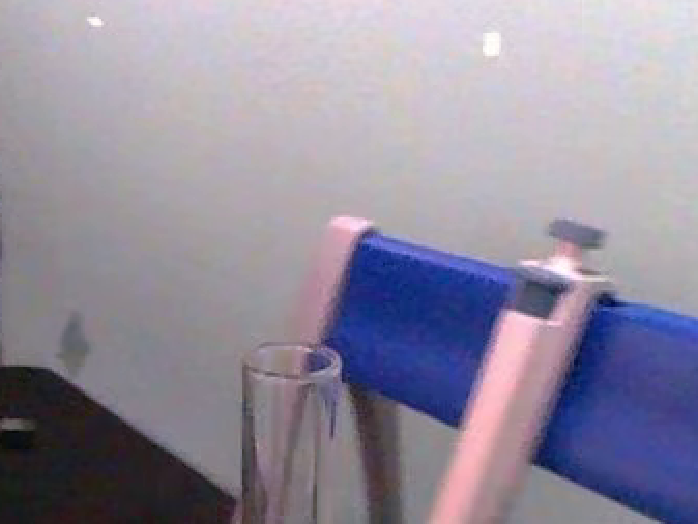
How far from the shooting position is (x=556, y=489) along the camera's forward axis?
452mm

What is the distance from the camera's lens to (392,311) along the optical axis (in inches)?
14.64

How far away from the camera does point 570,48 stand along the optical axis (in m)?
0.432

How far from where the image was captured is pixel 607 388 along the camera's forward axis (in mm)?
299

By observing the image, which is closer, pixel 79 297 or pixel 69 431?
pixel 69 431

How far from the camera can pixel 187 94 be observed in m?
0.664

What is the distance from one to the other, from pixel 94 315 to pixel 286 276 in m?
0.305

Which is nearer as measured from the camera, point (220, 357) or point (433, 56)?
point (433, 56)

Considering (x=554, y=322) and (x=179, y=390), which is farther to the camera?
(x=179, y=390)

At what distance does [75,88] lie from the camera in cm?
79.0

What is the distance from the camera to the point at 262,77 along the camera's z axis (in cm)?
59.8

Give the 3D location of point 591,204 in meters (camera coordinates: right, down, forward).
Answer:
(0.119, -0.028, 0.429)

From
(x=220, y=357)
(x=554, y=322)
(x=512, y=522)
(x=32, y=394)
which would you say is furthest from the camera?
(x=32, y=394)

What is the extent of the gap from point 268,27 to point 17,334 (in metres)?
0.562

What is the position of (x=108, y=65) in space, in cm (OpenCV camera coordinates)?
(-21.9, -17.9, 74.2)

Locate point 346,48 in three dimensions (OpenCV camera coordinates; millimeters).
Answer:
(-3, -134, 537)

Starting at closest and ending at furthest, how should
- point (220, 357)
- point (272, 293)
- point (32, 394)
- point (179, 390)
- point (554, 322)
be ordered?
point (554, 322) → point (272, 293) → point (220, 357) → point (179, 390) → point (32, 394)

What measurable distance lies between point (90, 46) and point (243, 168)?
25.2 cm

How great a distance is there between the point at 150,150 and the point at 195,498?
30.1 centimetres

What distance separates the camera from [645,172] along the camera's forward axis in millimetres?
410

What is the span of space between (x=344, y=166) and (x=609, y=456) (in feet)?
0.985

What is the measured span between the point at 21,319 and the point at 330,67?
0.582 metres

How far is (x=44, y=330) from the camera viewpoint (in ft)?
2.947
